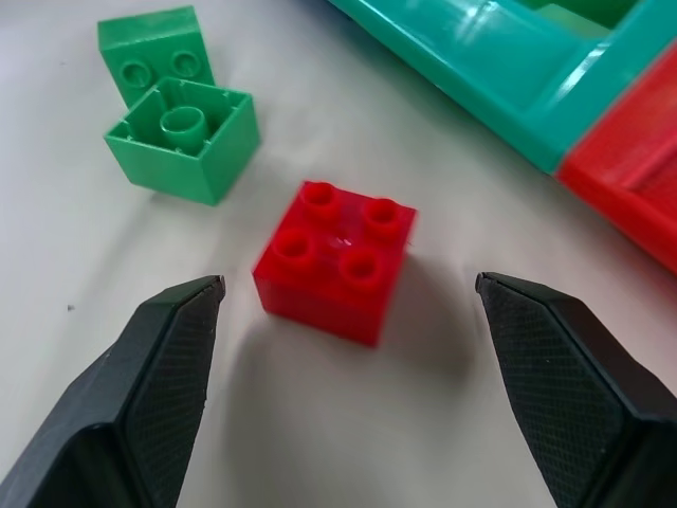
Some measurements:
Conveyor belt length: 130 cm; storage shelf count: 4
Q1. Need the closer of the red block at column 335, row 259 and the spot at pixel column 554, row 448 to the camera.
A1. The spot at pixel column 554, row 448

Q2. does the camera sit more than 4.7 cm from the spot at pixel column 424, row 474
A2. Yes

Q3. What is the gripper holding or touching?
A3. Nothing; its fingers are open

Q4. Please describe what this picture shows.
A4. Two dark gripper fingers are open on either side of a red toy block on a white surface, with two green blocks at the upper left and shiny teal and red plastic objects at the upper right.

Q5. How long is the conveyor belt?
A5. 130 cm

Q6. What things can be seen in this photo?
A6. Red block, two green blocks, teal and red plastic objects, gripper fingers, white surface

